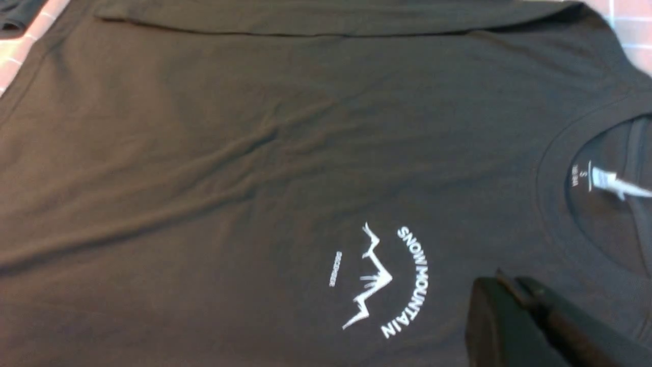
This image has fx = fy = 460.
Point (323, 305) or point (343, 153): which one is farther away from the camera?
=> point (343, 153)
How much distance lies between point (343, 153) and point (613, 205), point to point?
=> 22.4 centimetres
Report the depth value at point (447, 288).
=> 34.9 centimetres
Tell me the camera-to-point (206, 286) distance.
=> 37.8 centimetres
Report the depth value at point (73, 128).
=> 49.5 centimetres
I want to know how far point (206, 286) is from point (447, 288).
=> 19.2 centimetres
